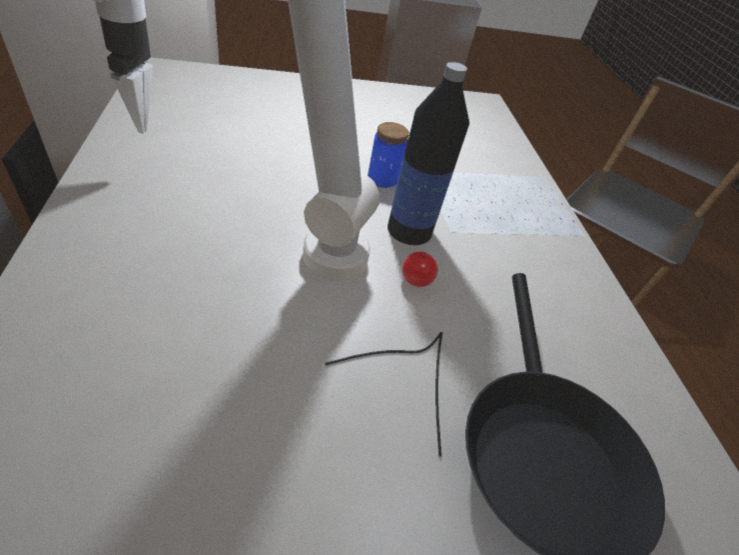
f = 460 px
1. What distance separates the jar at pixel 387,154 from the camera? [centimeters] Answer in JSON.
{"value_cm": 91.1}
2. Check whether the distance from the camera to the bottle at pixel 429,159 exceeds 200 cm. Answer in JSON.
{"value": false}
3. What is the depth value of the pan at pixel 563,465? [centimeters] Answer in JSON.
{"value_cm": 60.3}
4. The spot at 166,365 is how far from the camera? [centimeters] Answer in JSON.
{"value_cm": 61.2}
5. Which is nearer to the camera, would you say: the spot at 177,144 or the spot at 498,410? Answer in JSON.
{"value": "spot at 498,410"}
6. How far is the bottle at pixel 429,159 from the pan at pixel 563,465? [centimeters] Answer in JSON.
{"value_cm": 47.2}
